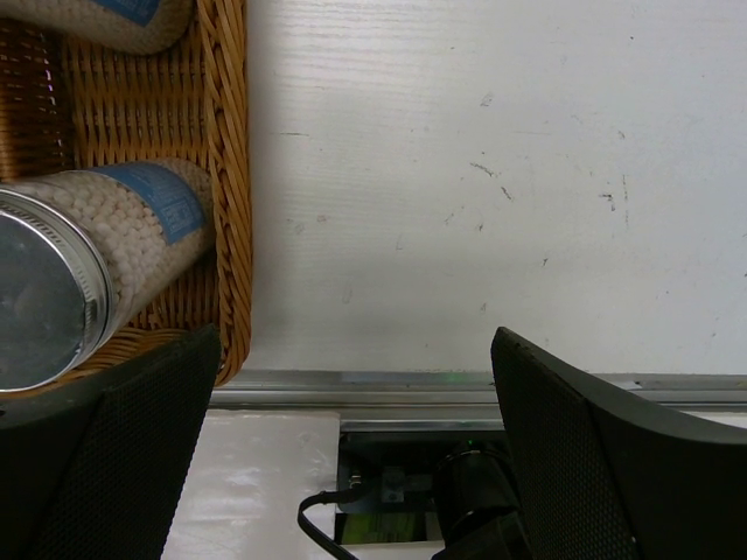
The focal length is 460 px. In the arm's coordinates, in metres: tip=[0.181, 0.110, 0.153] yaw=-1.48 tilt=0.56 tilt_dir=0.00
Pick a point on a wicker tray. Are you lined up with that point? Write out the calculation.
Wicker tray: at (82, 104)
Where the gripper would land: (350, 239)
Error right in the image ≈ -0.145 m
Error up in the image ≈ 0.076 m
Image right, in the arm's axes = (cos(yaw), sin(yaw)) = (cos(-1.48), sin(-1.48)) = (0.091, -0.996)
Image up, in the arm's axes = (-sin(yaw), cos(yaw)) = (0.996, 0.091)
Move = error right × image right + error up × image up = -0.145 × (0.091, -0.996) + 0.076 × (0.996, 0.091) = (0.063, 0.151) m
New position = tip + move = (0.181, 0.110) + (0.063, 0.151) = (0.244, 0.261) m
Length of the move = √(0.063² + 0.151²) = 0.164 m
Lined up (within 0.02 m)? 0.164 ≥ 0.02, so no
